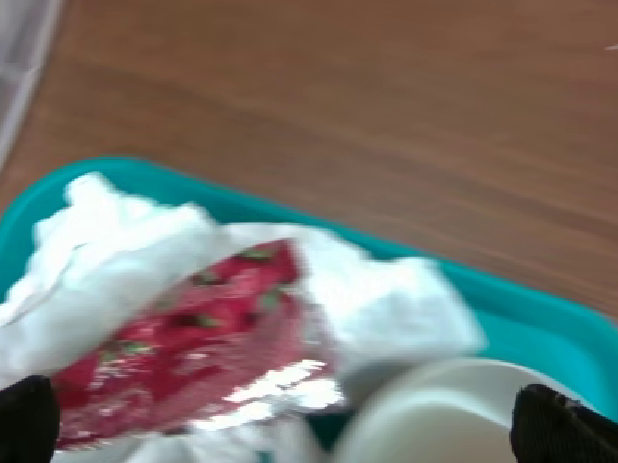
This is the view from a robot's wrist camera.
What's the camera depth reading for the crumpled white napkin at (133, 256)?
20 centimeters from the camera.

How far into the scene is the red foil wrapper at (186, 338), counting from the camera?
Its depth is about 17 centimeters.

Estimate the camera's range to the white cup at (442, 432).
It's about 16 centimeters away.

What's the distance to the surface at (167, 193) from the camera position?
I'd say 21 centimeters.

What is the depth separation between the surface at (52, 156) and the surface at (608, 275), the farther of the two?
3 centimeters more distance.

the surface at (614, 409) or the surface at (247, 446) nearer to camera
The closer one is the surface at (247, 446).

